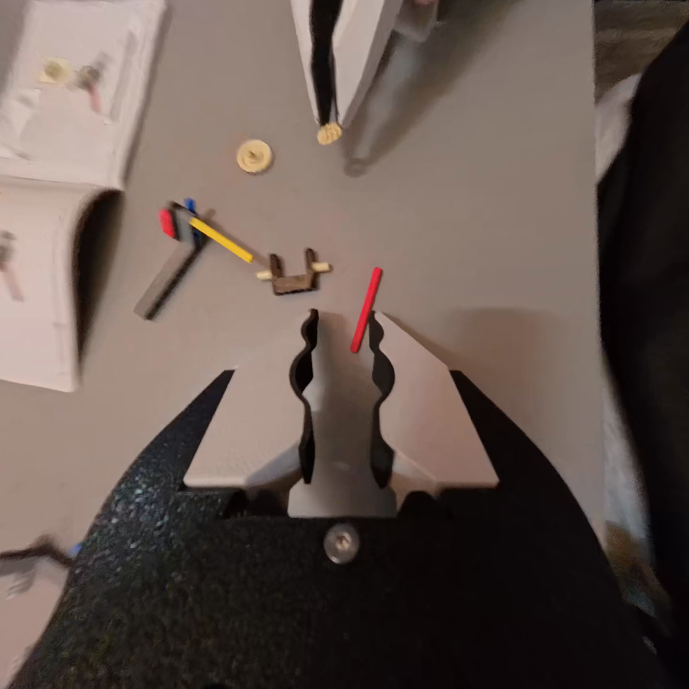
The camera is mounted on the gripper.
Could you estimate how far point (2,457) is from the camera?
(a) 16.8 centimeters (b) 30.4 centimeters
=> a
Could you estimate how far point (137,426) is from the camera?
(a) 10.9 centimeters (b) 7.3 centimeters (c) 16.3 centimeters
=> c
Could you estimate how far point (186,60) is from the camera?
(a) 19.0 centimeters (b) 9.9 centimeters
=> a
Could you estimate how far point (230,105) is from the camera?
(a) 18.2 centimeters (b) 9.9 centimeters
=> a
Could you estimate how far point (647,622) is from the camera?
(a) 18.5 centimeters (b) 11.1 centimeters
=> a
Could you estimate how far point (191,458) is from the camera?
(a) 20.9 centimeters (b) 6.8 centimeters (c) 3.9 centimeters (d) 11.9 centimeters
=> b
